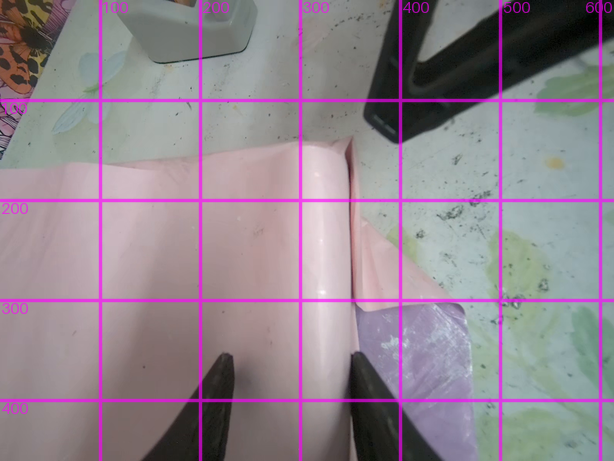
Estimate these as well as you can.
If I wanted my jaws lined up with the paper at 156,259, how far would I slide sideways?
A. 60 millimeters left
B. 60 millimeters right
A
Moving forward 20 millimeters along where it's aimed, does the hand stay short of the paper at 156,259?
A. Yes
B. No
A
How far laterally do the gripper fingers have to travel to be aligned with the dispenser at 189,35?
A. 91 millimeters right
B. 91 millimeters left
B
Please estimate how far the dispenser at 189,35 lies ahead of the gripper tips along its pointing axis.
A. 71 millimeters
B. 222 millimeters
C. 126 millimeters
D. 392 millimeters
B
